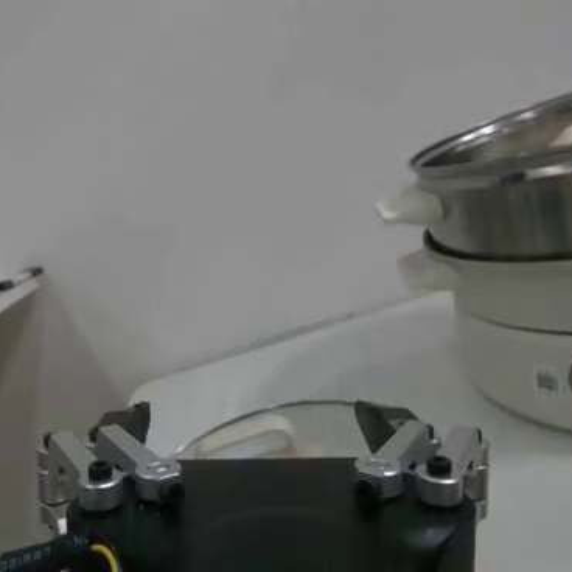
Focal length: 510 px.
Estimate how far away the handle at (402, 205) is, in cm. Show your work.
Actual size ≈ 5.8 cm
Edge pixels: (376, 205), (442, 205)
Size in pixels = 442 − 376 = 66 px
Distance = focal length × actual size / size in pixels = 510 × 5.8 / 66 = 44.8 cm
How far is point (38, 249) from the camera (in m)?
0.751
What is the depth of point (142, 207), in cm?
72.3
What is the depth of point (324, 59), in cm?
65.1
